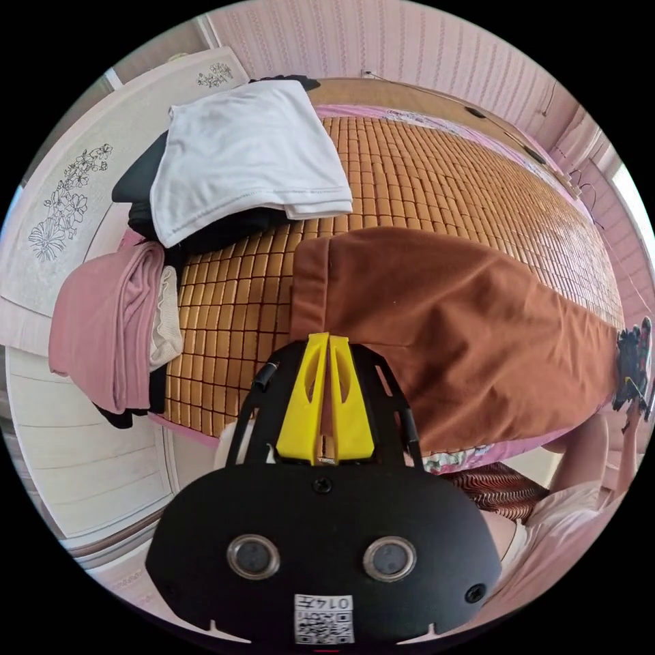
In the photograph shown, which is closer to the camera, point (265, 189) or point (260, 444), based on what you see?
point (260, 444)

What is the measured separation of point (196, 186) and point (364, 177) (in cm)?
29.1

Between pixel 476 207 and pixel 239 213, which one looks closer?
pixel 239 213

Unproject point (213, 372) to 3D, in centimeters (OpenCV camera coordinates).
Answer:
(-16.7, 5.5, 24.6)

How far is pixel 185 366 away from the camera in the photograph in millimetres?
250

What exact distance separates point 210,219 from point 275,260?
0.402 feet

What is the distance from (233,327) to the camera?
253mm

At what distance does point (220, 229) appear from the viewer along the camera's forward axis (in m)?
0.20

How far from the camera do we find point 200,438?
0.23 m

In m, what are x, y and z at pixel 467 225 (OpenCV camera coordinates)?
(0.248, -0.195, 0.260)

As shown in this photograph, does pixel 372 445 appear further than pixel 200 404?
No

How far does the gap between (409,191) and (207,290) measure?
1.282 ft

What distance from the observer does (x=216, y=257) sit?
27.7 centimetres

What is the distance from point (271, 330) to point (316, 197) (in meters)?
0.17

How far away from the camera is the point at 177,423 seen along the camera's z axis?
235 mm

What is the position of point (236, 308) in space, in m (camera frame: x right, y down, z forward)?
(-0.134, -0.037, 0.257)

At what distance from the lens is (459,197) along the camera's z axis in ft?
0.89

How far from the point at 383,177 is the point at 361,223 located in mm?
134

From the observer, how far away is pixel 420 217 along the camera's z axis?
264 millimetres

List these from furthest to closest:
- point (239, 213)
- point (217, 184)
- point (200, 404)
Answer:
point (200, 404) > point (239, 213) > point (217, 184)

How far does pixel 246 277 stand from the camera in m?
0.26

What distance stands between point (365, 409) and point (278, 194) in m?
0.19

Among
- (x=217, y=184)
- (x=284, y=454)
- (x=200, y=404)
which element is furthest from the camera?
(x=200, y=404)
